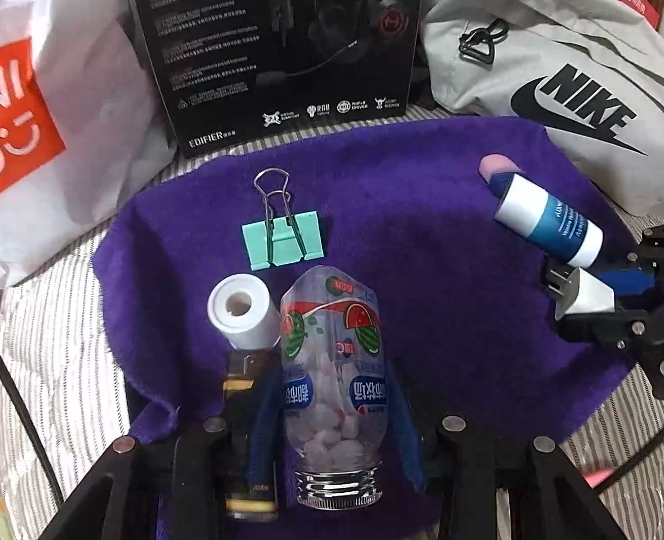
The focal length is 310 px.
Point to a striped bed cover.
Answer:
(63, 379)

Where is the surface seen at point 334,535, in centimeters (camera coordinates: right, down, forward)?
(0.1, 11.4, 9.8)

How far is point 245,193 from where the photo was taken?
187 millimetres

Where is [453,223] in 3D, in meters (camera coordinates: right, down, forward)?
(0.079, -0.031, 0.192)

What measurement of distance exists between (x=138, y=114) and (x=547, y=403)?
1.054 ft

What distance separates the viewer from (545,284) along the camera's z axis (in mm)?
165

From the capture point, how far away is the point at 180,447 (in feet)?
0.21

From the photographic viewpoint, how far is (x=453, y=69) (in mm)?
227

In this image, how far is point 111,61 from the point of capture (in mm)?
125

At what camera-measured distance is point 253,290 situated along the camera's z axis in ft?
0.44

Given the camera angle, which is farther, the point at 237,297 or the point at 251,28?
the point at 251,28

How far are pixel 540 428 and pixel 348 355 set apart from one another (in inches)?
4.73

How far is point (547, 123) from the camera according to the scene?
0.679 ft

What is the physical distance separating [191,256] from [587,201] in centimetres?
29.1

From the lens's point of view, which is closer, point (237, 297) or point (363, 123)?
point (237, 297)

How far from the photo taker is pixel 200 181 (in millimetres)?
174

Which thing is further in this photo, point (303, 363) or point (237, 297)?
point (237, 297)

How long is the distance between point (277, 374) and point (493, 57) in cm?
29.2
